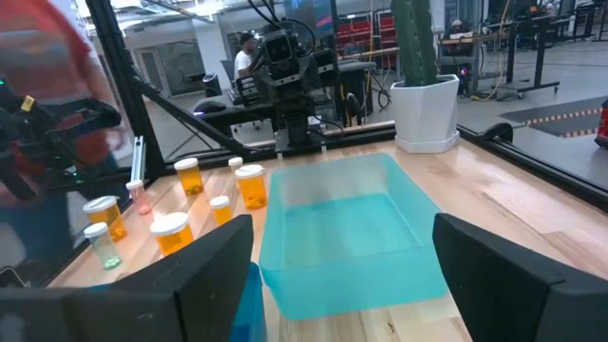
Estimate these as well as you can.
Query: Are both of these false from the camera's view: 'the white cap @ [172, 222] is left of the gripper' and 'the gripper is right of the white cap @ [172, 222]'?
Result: no
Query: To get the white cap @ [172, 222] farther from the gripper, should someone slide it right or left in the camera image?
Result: left
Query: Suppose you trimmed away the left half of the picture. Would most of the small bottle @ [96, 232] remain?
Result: no
